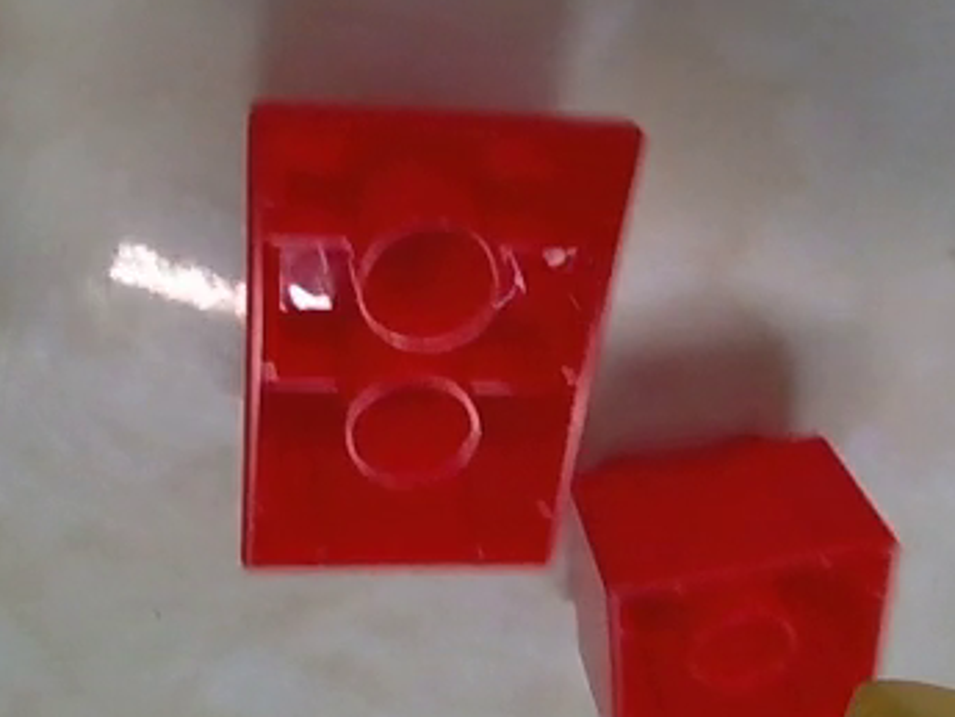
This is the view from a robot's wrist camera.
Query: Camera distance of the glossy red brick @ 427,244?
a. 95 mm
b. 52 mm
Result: a. 95 mm
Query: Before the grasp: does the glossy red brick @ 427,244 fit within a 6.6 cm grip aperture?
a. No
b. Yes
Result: b. Yes
